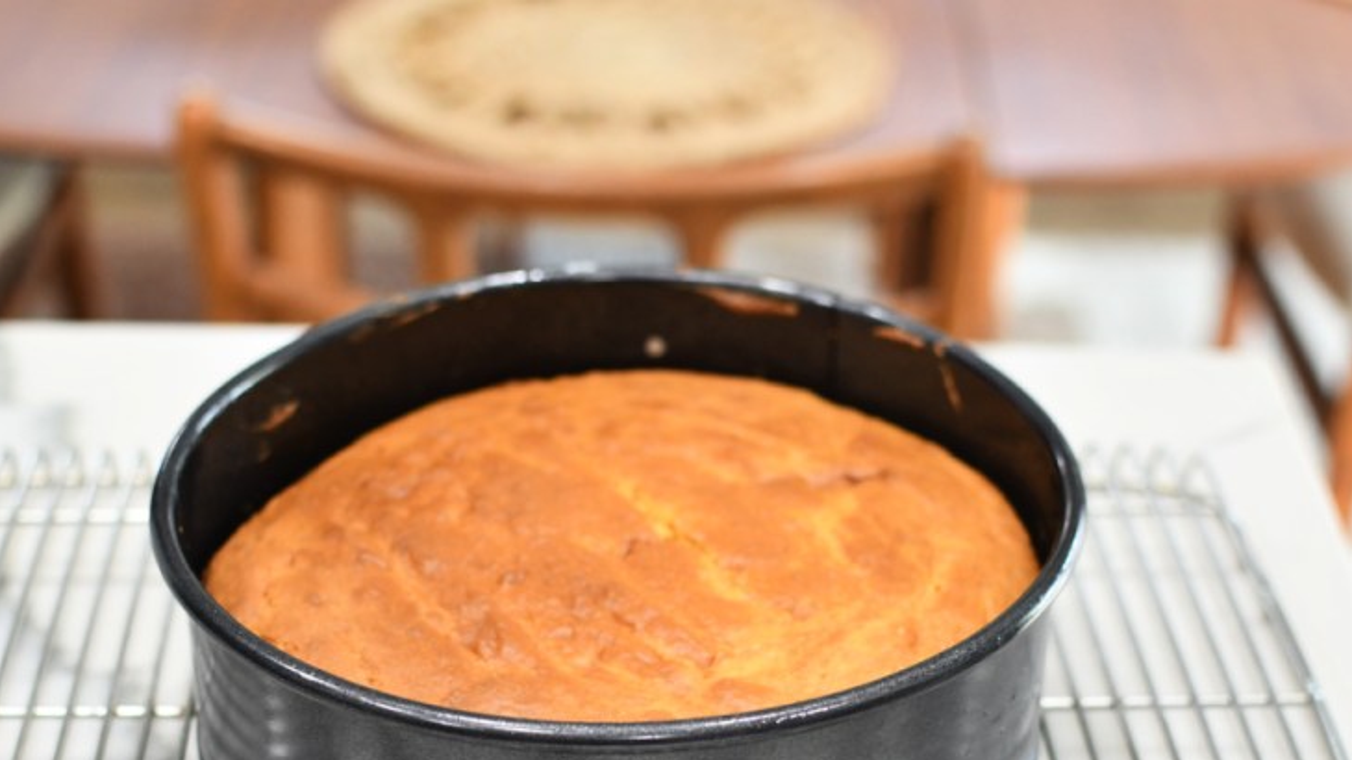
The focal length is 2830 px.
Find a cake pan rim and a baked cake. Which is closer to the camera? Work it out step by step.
Cake pan rim: at (662, 727), depth ≈ 75.3 cm
Baked cake: at (626, 549), depth ≈ 87.6 cm
Comparison: 75.3 < 87.6
Answer: cake pan rim
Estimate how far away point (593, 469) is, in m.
0.920
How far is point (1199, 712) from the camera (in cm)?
93.6
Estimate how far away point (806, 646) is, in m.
0.836
